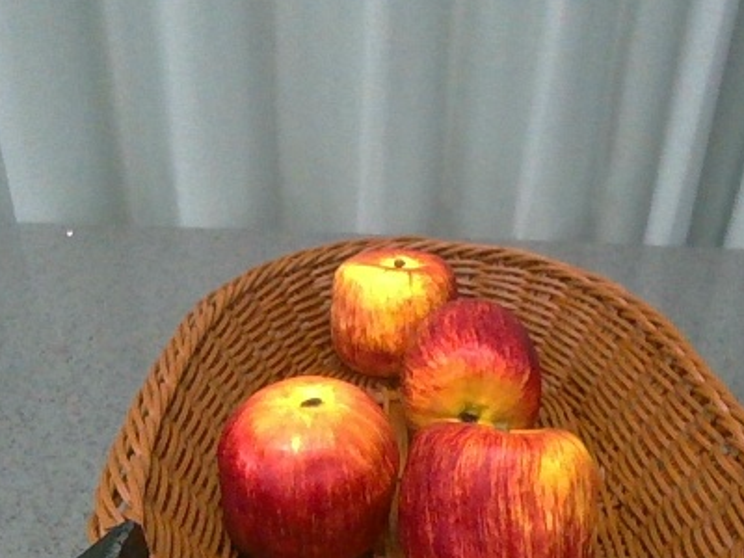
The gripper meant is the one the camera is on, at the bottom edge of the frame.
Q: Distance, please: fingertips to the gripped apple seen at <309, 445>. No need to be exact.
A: Approx. 16 cm
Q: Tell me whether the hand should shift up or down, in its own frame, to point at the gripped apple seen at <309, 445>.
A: Down
